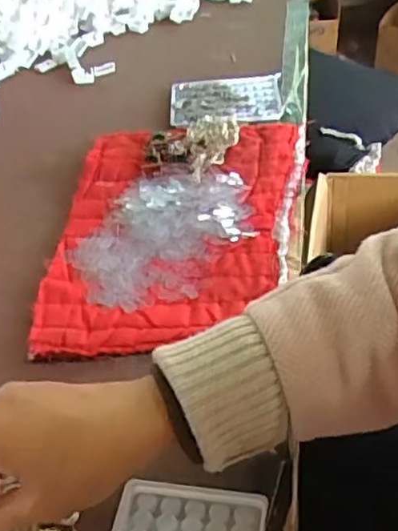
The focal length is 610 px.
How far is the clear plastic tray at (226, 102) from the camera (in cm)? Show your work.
Opposite edges: (169, 104), (280, 98)
True size: about 13.3 cm
Apparent size = sqrt((280 - 169)^2 + (104 - 98)^2) = 111 px
Distance from the camera = focal length * true size / apparent size = 610 * 13.3 / 111 = 73.1 cm
